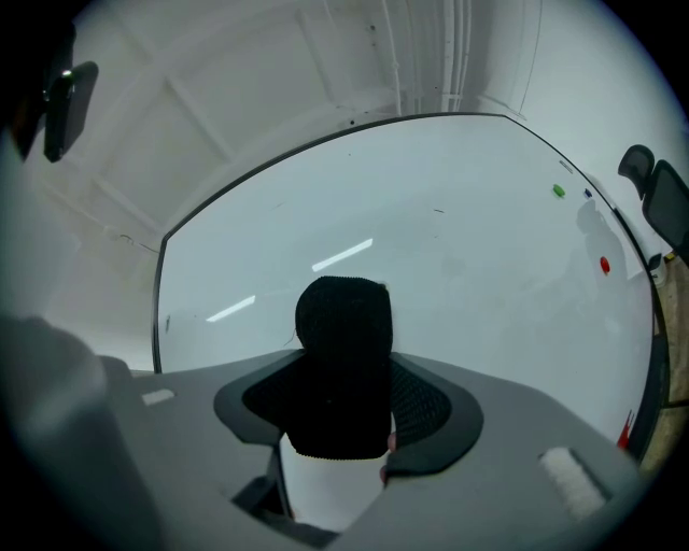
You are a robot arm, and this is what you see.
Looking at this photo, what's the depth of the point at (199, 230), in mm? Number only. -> 213
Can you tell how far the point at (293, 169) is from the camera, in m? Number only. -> 0.235
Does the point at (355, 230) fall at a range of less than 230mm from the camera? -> yes
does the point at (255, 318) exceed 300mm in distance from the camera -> no
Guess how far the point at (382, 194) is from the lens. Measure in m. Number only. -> 0.183
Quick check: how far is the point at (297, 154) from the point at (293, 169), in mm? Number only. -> 57
